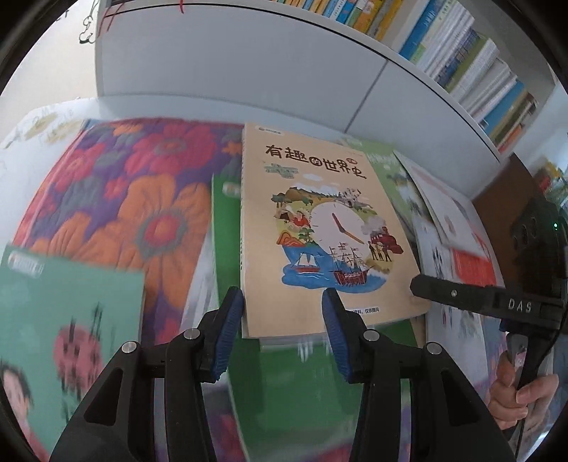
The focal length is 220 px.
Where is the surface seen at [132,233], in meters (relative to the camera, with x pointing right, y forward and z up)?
(-0.113, 0.137, 0.003)

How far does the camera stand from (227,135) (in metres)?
0.24

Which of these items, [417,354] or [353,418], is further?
[353,418]

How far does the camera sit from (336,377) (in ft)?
0.41

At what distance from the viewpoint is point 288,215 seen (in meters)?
0.17

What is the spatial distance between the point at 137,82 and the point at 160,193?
0.920 ft

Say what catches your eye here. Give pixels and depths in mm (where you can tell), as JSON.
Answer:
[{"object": "tan clock book", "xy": [320, 227], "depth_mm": 170}, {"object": "green book", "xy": [67, 312]}, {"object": "white bookshelf", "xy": [269, 68], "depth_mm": 262}, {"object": "flowery blanket", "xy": [117, 198], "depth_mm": 146}]

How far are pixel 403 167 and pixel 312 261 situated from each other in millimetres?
298

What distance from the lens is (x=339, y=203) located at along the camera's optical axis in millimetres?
195

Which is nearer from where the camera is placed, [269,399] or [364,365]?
[364,365]

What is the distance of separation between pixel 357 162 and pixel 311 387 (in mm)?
245

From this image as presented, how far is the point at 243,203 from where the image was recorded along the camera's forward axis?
16.4 centimetres

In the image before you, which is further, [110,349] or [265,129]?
[265,129]

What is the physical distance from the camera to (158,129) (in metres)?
0.21

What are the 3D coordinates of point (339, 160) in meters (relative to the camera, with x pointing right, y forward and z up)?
(0.068, 0.239, 0.090)

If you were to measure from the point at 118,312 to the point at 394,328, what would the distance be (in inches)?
8.16

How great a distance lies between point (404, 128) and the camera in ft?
1.13

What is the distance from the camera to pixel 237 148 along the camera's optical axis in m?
0.22
